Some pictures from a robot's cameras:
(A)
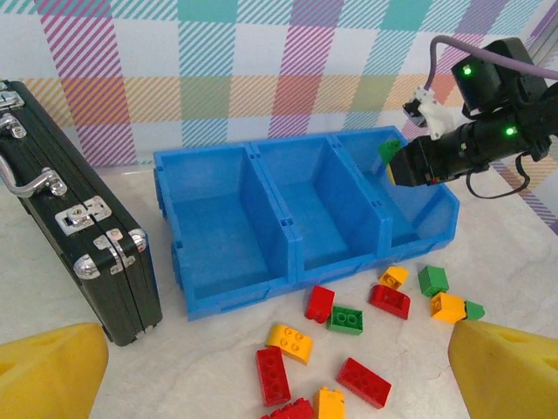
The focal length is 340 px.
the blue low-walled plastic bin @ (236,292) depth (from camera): 456 mm
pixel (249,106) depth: 648 mm
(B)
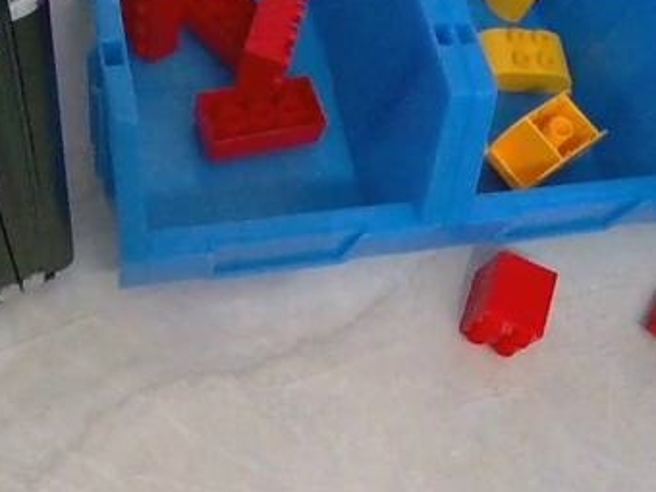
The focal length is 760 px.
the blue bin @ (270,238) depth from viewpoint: 342 mm
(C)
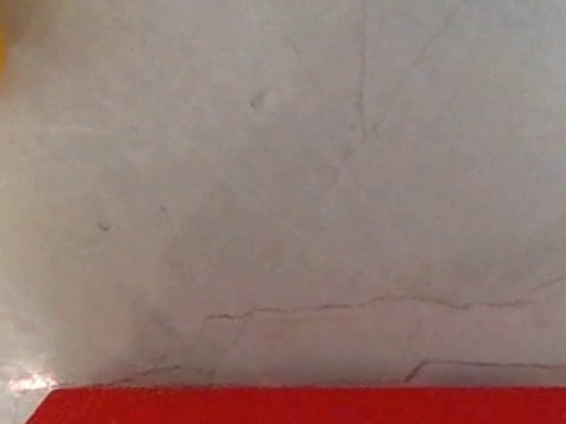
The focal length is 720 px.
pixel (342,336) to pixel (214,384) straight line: 18 mm
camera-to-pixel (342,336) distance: 83 mm
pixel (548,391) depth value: 76 mm
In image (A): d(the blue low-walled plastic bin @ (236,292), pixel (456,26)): 647 mm
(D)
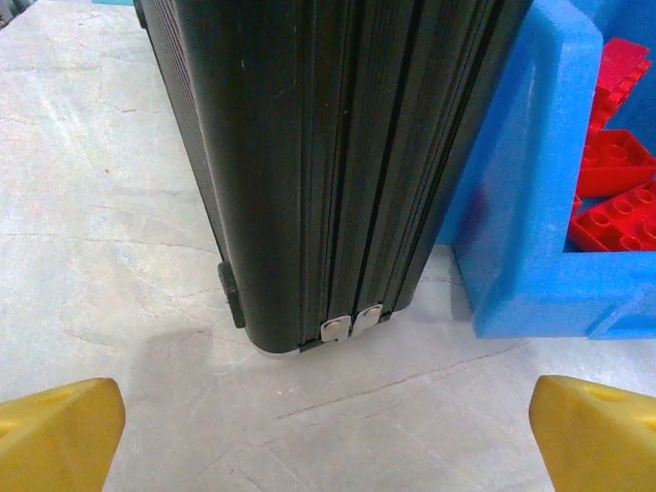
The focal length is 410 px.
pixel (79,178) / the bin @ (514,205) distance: 213 mm
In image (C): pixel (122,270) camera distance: 84 mm
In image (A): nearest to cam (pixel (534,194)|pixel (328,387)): pixel (328,387)
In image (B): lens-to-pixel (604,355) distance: 428 mm
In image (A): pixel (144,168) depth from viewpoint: 660 mm
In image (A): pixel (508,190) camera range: 793 mm
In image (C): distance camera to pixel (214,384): 88 mm
